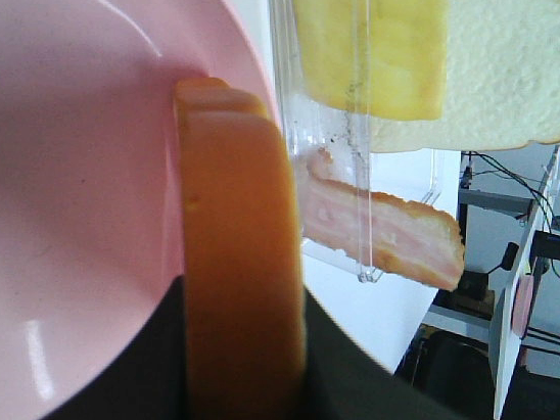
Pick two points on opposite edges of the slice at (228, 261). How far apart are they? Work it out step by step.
Physical size ≈ 1.8 cm
Opposite edges: (185, 263), (299, 258)
Apparent size = sqrt((299 - 185)^2 + (263 - 258)^2) = 114 px
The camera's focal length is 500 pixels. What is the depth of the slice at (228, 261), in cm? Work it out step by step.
Depth = focal length * physical size / apparent size = 500 * 1.8 / 114 = 7.9 cm
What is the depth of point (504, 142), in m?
0.32
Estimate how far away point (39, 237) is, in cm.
15.7
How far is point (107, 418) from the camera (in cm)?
6.4
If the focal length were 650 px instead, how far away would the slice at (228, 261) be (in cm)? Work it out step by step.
Depth = focal length * physical size / apparent size = 650 * 1.8 / 114 = 10.3 cm
